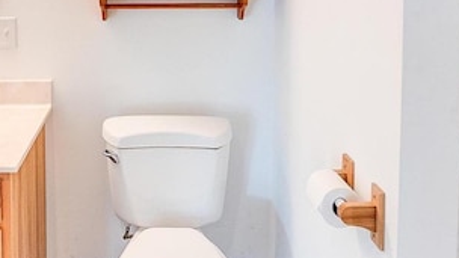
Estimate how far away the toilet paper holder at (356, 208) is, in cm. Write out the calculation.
Endpoints: (343, 154), (383, 250)
Physical span ≈ 20.5 cm
Span in pixels = √((383 - 343)² + (250 - 154)²) = 104 px
Focal length ≈ 810 px
Depth = focal length × physical span / span in pixels = 810 × 20.5 / 104 = 159.7 cm
